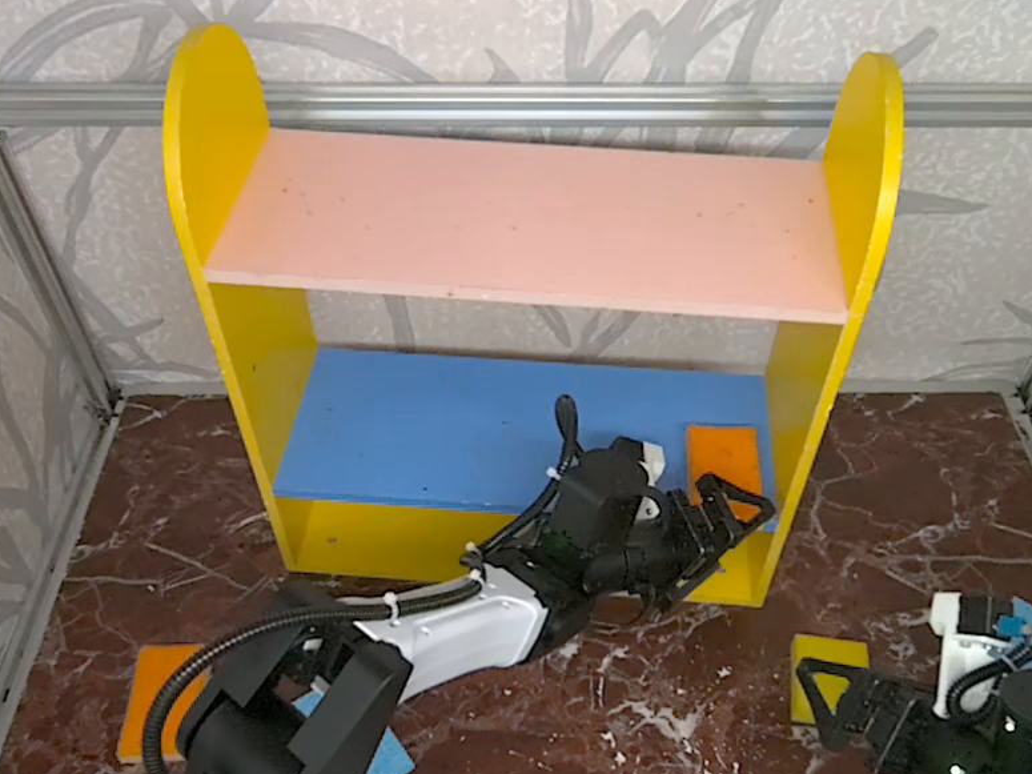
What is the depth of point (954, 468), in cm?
116.5
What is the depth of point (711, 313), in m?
0.738
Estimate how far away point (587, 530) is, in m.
0.741
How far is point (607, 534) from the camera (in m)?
0.760
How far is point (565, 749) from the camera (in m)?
0.937
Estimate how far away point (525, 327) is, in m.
1.213
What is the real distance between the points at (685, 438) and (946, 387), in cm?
48.6
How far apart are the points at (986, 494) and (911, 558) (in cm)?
14.4
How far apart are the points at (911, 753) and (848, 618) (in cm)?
34.4
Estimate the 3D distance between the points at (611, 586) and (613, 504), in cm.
9.2
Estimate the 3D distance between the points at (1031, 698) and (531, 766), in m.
0.465
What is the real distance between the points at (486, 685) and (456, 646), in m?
0.364
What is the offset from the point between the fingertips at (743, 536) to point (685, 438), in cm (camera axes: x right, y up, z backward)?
-4.0, 9.3, -8.7
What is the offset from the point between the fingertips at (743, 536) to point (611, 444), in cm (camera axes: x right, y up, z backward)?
-12.1, 8.5, -0.7
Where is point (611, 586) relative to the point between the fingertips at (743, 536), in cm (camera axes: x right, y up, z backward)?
-13.0, -3.5, 10.1
